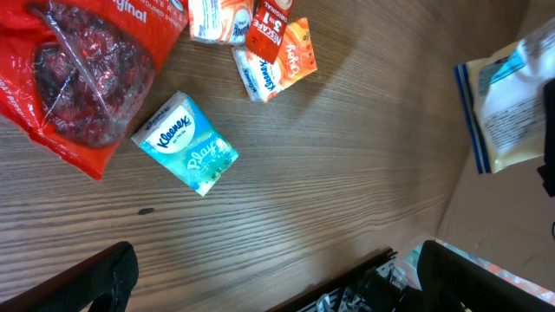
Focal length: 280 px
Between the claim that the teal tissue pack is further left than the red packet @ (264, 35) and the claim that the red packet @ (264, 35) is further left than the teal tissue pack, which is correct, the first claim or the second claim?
the first claim
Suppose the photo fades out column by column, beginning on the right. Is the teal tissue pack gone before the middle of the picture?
no
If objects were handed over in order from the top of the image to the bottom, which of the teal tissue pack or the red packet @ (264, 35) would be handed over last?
the teal tissue pack
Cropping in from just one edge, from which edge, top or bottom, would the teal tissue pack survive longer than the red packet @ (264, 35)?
top
